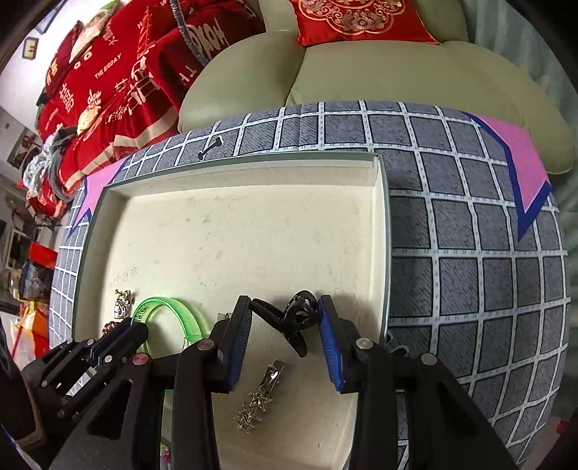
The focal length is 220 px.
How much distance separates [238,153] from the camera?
0.612 feet

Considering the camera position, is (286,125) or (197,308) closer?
(197,308)

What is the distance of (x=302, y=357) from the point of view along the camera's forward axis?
0.12 m

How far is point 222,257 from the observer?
15.7cm

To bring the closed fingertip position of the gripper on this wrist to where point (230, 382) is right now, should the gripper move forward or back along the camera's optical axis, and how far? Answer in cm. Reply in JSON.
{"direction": "back", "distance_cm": 6.5}

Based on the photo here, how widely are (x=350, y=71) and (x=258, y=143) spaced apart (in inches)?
13.46

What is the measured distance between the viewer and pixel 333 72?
0.34 meters

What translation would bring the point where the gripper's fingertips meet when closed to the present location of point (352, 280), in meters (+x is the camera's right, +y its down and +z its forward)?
(0.041, -0.017, 0.000)

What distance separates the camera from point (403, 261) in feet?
0.41

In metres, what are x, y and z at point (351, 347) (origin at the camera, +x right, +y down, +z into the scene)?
(0.026, 0.038, 0.076)

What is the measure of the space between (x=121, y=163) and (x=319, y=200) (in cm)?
32.8

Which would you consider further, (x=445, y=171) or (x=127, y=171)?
(x=127, y=171)

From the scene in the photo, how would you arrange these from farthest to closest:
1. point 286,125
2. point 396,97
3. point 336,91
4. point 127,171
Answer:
point 336,91 → point 396,97 → point 127,171 → point 286,125

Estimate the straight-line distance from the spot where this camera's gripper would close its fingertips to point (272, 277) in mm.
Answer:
24

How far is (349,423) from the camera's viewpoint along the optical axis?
0.10 meters

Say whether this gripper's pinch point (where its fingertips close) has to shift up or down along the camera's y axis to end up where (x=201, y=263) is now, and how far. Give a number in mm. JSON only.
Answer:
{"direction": "up", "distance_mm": 25}

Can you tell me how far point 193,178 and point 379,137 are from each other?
15.7 centimetres

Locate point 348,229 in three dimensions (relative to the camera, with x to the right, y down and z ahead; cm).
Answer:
(4.2, -1.2, 13.9)

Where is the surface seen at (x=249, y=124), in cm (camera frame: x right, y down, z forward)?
(-3.3, -12.2, 19.6)

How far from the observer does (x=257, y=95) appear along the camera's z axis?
0.33 meters

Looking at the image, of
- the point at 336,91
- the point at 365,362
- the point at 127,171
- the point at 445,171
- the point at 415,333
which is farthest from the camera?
the point at 336,91

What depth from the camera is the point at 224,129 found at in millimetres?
204

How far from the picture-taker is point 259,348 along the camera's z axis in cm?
13.1

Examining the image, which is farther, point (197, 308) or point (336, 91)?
point (336, 91)

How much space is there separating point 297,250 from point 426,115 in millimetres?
174

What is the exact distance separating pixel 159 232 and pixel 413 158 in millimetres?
227

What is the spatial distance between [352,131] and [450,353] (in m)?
0.18
